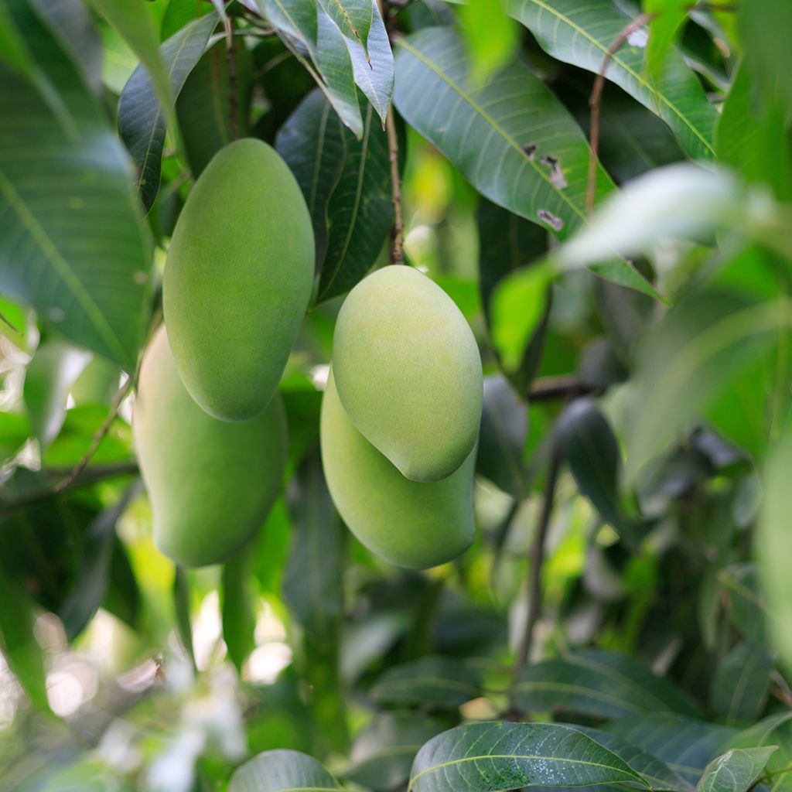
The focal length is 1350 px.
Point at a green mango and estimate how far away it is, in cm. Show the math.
Location: (238, 278)
Edges: (224, 419), (253, 141)
Apparent span = sqrt((253 - 224)^2 + (419 - 141)^2) = 280 px
Real span ≈ 12.8 cm
Distance = focal length * real span / apparent span = 1350 * 12.8 / 280 = 61.7 cm
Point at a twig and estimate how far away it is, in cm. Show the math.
Location: (538, 562)
Edges: (515, 679), (555, 443)
Apparent span = sqrt((555 - 515)^2 + (679 - 443)^2) = 239 px
Real span ≈ 16.5 cm
Distance = focal length * real span / apparent span = 1350 * 16.5 / 239 = 93.2 cm
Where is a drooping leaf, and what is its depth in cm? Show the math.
Location: (150, 105)
Edges: (143, 205), (208, 13)
Apparent span = sqrt((208 - 143)^2 + (205 - 13)^2) = 203 px
Real span ≈ 9.3 cm
Distance = focal length * real span / apparent span = 1350 * 9.3 / 203 = 61.8 cm
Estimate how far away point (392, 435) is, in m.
0.59
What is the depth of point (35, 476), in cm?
93.5
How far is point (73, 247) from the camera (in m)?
0.48
